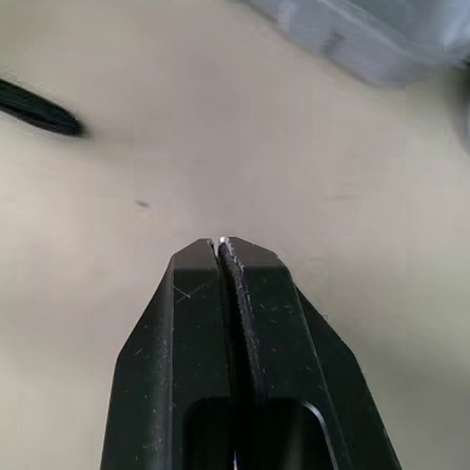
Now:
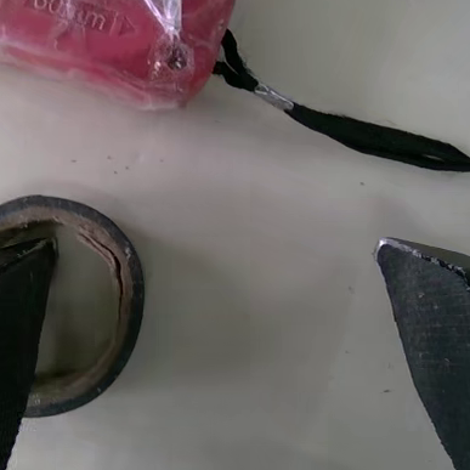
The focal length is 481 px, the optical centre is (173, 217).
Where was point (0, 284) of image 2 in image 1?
on the gripper
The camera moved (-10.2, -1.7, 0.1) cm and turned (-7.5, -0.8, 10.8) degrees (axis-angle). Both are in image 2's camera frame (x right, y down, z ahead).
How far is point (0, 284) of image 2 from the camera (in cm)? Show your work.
Match in image 1: it moves with the camera, so can't triangulate
Depth ~ 7.4 cm
